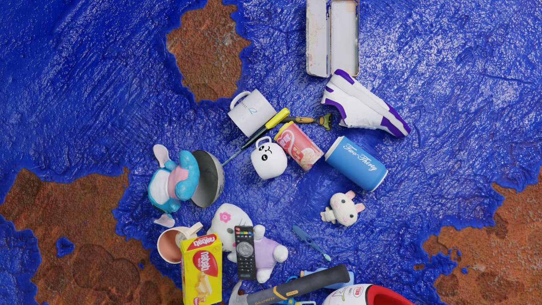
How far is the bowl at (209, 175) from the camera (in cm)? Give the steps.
Opposite edges: (204, 150), (204, 208)
True size parallel to the image plane ≈ 14.9 cm
Size in the image = 208 - 150 = 58 px
Focal length ≈ 390 px
Distance = focal length * true size / size in the image = 390 * 14.9 / 58 = 100.2 cm
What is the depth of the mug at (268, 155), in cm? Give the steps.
Opposite edges: (258, 138), (277, 176)
True size parallel to the image plane ≈ 10.8 cm
Size in the image = sqrt((277 - 258)^2 + (176 - 138)^2) = 42 px
Distance = focal length * true size / size in the image = 390 * 10.8 / 42 = 100.3 cm
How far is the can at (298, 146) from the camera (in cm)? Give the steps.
Opposite edges: (280, 127), (315, 162)
True size parallel to the image plane ≈ 12.6 cm
Size in the image = sqrt((315 - 280)^2 + (162 - 127)^2) = 49 px
Distance = focal length * true size / size in the image = 390 * 12.6 / 49 = 100.3 cm
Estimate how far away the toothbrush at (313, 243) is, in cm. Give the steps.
Opposite edges: (292, 225), (329, 261)
True size parallel to the image plane ≈ 13.2 cm
Size in the image = sqrt((329 - 292)^2 + (261 - 225)^2) = 52 px
Distance = focal length * true size / size in the image = 390 * 13.2 / 52 = 99.0 cm
